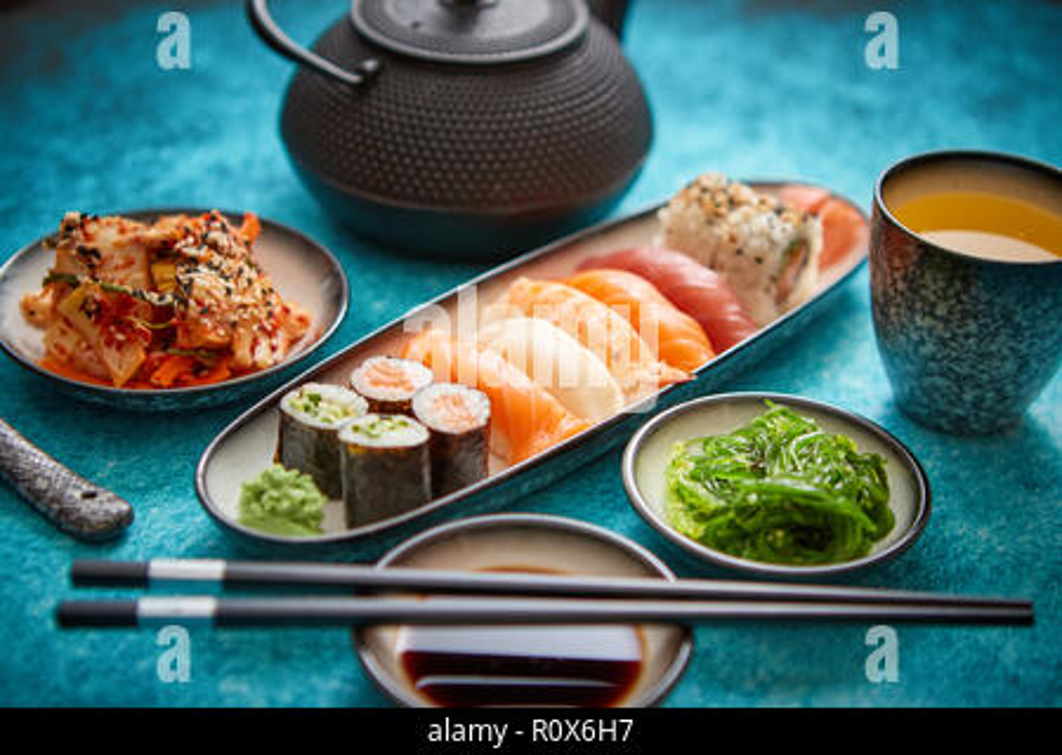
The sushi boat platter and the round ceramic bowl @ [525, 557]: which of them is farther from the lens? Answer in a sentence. When the sushi boat platter and the round ceramic bowl @ [525, 557] are compared by camera distance, the farther is the sushi boat platter.
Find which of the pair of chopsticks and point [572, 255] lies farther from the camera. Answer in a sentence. Of the pair of chopsticks and point [572, 255], the one farther from the camera is point [572, 255].
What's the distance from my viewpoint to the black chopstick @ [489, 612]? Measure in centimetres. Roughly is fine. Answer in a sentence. The black chopstick @ [489, 612] appears at a camera distance of 37 cm.
